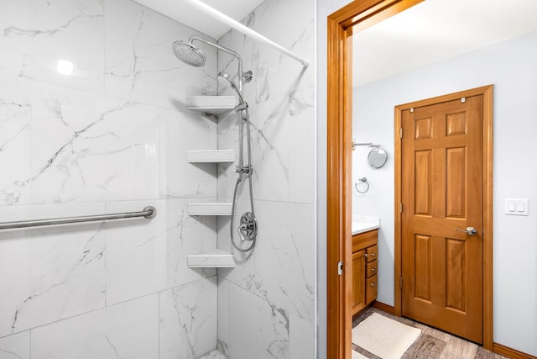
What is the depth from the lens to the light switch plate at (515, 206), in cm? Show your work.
Edge pixels: (504, 207), (528, 207)
Physical span across the line of sight ≈ 17.7 cm
Span in pixels = 528 − 504 = 24 px
Focal length ≈ 250 px
Distance = focal length × physical span ÷ span in pixels = 250 × 17.7 ÷ 24 = 184.4 cm
